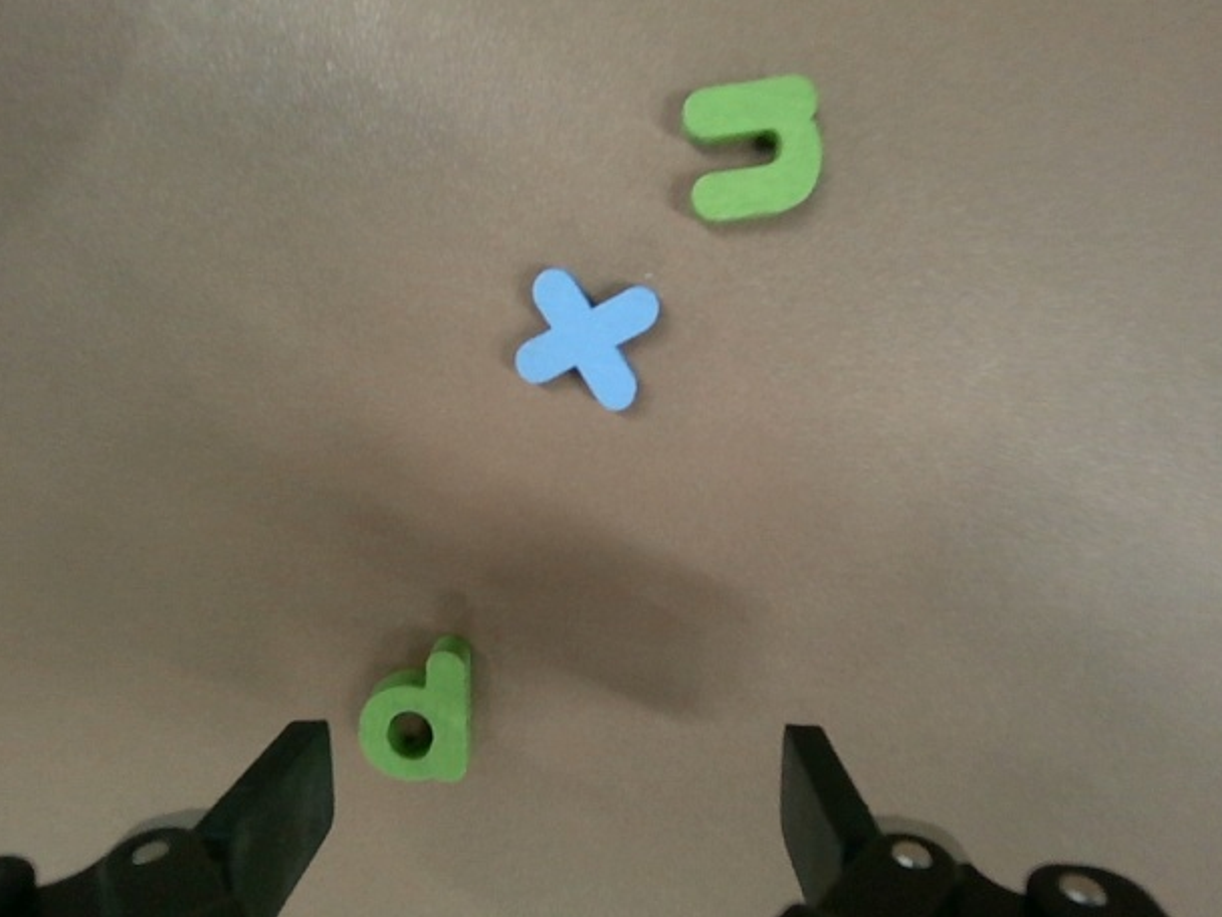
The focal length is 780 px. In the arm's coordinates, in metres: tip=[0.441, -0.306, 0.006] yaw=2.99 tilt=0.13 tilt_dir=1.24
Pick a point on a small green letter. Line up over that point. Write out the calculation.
Small green letter: pixel (413, 726)
Where the gripper would land: (561, 733)
Offset right in the image: about -0.034 m
Offset up in the image: about 0.001 m
Image right, in the arm's axes = (cos(yaw), sin(yaw)) = (cos(2.99), sin(2.99)) = (-0.989, 0.151)
Image up, in the arm's axes = (-sin(yaw), cos(yaw)) = (-0.151, -0.989)
Move = offset right * image right + offset up * image up = -0.034 * (-0.989, 0.151) + 0.001 * (-0.151, -0.989) = (0.033, -0.006) m
New position = tip + move = (0.441, -0.306) + (0.033, -0.006) = (0.474, -0.312) m
Distance to move = sqrt(0.033^2 + (-0.006)^2) = 0.034 m
Lined up to begin with (within 0.02 m)? 0.034 >= 0.02, so no
